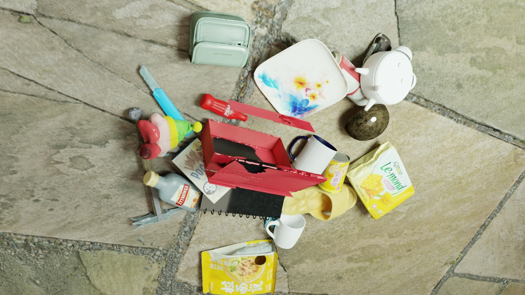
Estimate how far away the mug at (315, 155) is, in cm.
100.7
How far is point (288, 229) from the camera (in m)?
1.058
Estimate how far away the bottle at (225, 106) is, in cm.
88.6
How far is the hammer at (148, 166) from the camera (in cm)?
90.4
